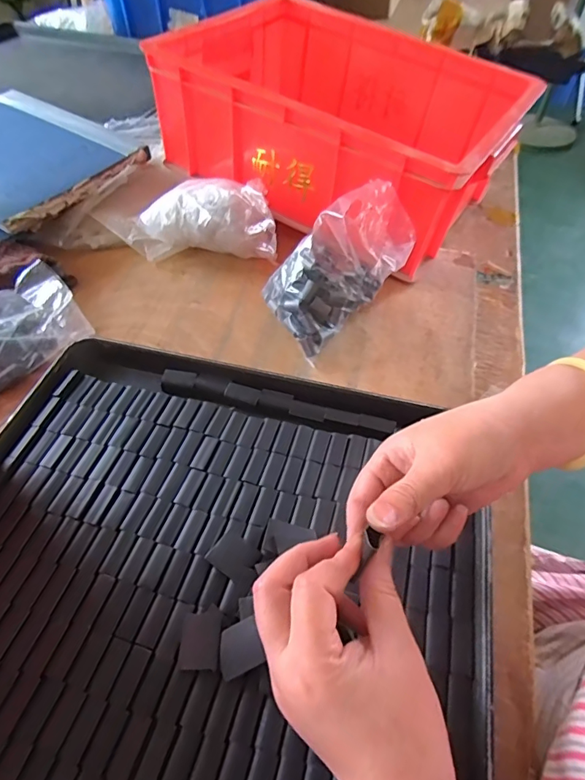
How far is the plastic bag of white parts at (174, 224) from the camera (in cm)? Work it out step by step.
Edges: (97, 220), (274, 220)
True size: about 21.0 cm
Size in the image = 274 - 97 = 177 px
Focal length: about 460 px
Distance = focal length * true size / size in the image = 460 * 21.0 / 177 = 54.6 cm
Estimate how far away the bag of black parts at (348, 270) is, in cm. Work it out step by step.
Edges: (279, 321), (400, 200)
True size: about 16.9 cm
Size in the image = sqrt((400 - 279)^2 + (321 - 200)^2) = 171 px
Distance = focal length * true size / size in the image = 460 * 16.9 / 171 = 45.5 cm
